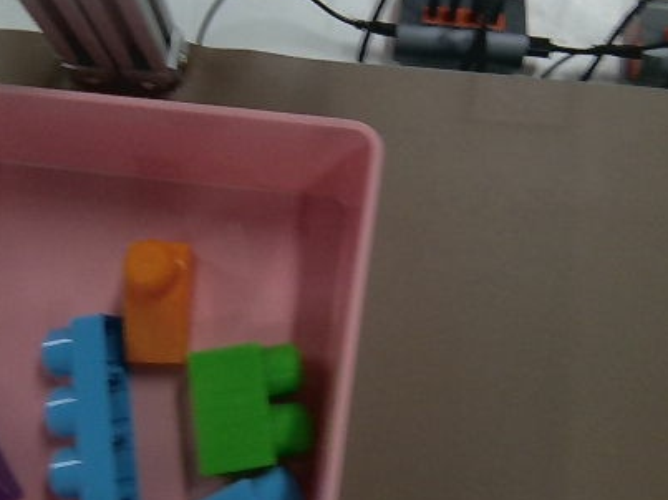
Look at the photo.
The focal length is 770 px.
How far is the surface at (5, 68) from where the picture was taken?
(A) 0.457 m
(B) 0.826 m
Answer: (A)
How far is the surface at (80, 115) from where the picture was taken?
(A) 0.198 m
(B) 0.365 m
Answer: (B)
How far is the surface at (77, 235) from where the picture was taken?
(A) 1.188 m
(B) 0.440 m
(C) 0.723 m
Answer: (B)
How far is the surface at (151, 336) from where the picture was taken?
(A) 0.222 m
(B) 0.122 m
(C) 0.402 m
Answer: (C)
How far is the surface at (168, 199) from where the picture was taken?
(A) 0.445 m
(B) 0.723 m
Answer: (A)
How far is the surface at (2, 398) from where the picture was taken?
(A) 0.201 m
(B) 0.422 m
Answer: (B)
